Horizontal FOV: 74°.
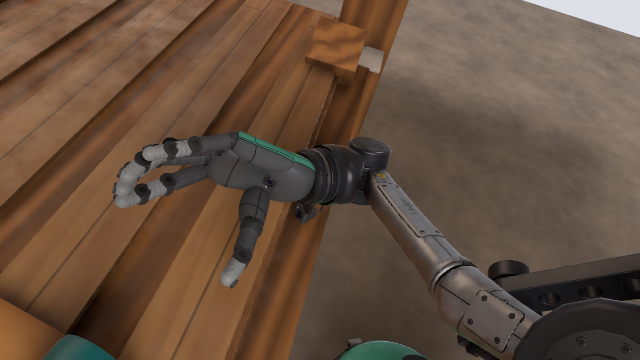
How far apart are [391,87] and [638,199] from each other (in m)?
1.333

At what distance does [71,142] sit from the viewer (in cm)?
51.8

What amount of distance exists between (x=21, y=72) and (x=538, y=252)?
68.87 inches

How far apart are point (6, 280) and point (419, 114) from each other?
6.537 feet

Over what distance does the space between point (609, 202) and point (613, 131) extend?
2.284ft

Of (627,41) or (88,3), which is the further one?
(627,41)

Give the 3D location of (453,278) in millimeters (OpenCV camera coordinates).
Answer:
(97, 72, 308)

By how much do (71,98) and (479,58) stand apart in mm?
2658

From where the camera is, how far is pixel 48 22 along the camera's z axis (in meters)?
0.661

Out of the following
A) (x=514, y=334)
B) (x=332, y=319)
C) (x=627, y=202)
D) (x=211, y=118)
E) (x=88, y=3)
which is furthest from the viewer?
(x=627, y=202)

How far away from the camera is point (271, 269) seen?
48.3cm

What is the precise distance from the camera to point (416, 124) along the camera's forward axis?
6.883 ft

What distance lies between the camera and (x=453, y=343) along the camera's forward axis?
134.1cm

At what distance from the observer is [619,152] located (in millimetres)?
2327

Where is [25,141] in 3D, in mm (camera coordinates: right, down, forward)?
(-346, -45, 497)

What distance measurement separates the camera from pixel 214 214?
484 mm

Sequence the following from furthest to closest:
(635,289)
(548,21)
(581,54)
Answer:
(548,21)
(581,54)
(635,289)

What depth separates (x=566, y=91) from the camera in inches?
105.76

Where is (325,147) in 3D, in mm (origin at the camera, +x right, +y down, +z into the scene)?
(6, -36, 464)

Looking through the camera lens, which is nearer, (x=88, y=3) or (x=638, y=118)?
(x=88, y=3)

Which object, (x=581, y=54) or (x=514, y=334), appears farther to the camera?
(x=581, y=54)

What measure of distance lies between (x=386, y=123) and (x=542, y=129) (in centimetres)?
93.7

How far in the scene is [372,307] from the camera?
1366mm
